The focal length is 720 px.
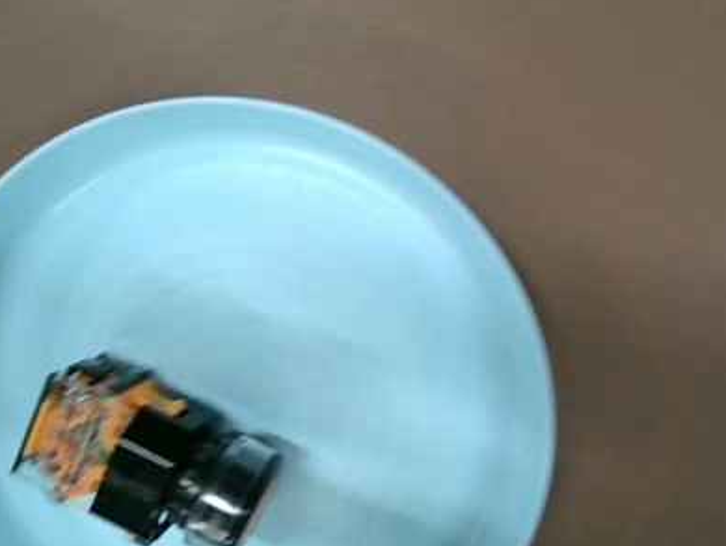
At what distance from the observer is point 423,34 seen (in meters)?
0.208

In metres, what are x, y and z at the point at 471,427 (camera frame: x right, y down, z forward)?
(0.033, 0.046, 0.213)

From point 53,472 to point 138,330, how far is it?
47 mm

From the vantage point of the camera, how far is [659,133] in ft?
0.665

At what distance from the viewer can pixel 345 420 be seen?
22.0 centimetres

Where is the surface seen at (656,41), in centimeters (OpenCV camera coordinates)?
(8.3, -6.5, 20.0)

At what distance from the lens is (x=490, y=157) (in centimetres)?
21.0

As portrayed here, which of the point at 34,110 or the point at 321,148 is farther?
the point at 34,110

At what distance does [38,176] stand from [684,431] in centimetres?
20.4

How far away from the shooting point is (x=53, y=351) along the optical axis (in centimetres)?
23.1

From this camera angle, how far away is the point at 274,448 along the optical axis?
22.5cm

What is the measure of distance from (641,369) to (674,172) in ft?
0.195

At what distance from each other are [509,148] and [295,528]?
0.134m

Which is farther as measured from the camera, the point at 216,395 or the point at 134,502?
the point at 216,395

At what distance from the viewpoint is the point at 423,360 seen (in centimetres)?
21.4

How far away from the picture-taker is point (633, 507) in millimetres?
216

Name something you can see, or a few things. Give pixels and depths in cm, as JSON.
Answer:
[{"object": "orange switch", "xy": [144, 463], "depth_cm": 20.0}]

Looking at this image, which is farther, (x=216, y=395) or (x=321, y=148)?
(x=216, y=395)
